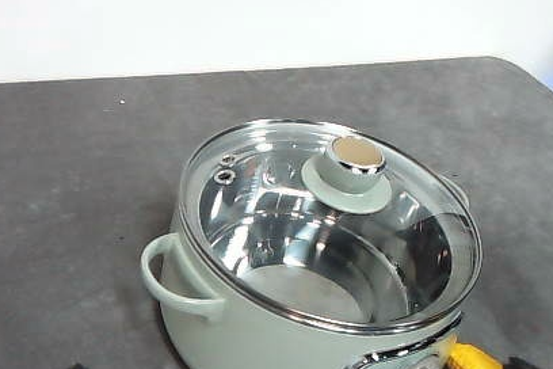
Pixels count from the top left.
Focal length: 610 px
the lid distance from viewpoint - 557 mm
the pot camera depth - 587 mm
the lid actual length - 236 mm
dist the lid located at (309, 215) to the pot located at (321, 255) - 49 mm
